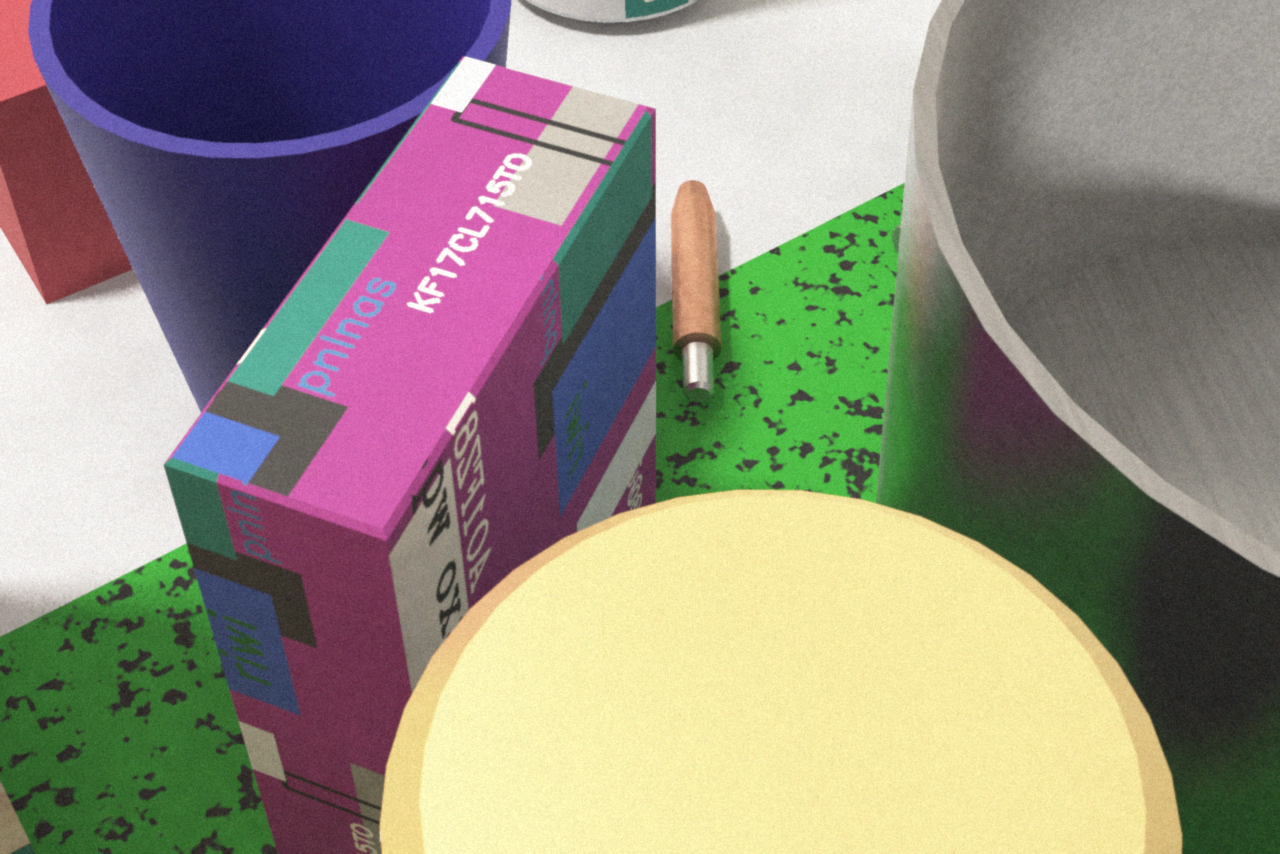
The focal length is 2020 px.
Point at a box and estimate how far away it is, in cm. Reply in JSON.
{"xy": [423, 426], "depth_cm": 23.2}
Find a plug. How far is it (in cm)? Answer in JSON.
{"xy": [695, 288], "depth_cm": 36.7}
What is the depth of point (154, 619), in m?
0.331
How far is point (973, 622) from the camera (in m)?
0.196
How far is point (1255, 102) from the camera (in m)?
0.358
